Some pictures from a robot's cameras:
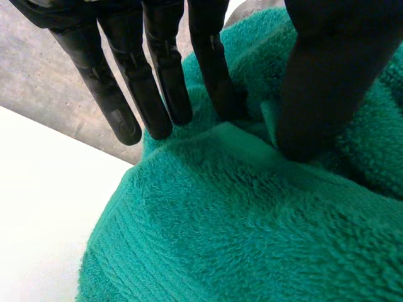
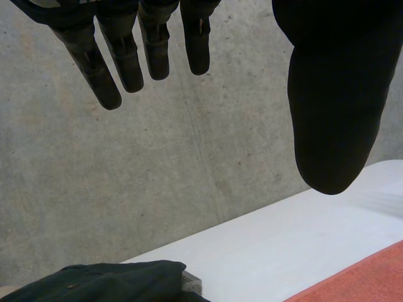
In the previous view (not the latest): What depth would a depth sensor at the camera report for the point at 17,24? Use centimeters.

~41.0 cm

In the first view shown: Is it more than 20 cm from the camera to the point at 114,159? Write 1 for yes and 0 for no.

1

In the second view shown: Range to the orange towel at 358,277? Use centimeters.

~35.8 cm

